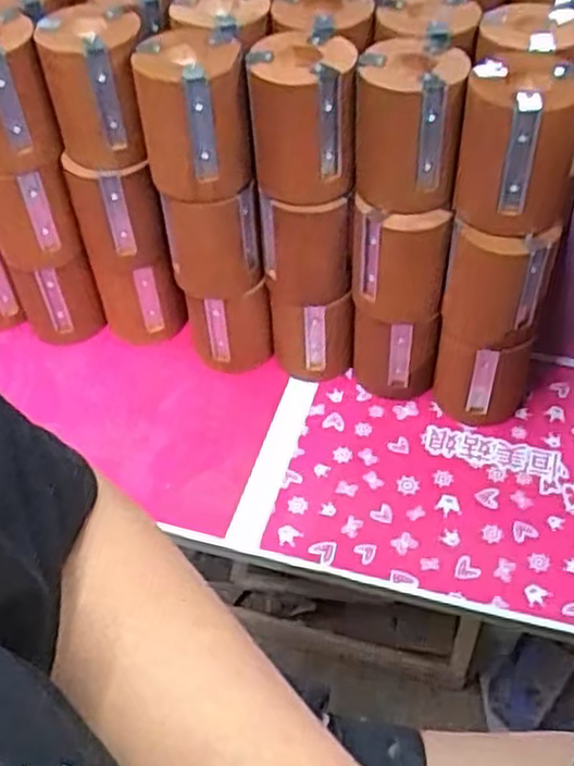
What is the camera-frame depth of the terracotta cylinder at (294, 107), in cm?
61.5
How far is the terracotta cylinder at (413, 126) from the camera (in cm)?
60.7
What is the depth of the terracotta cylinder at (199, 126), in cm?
61.6
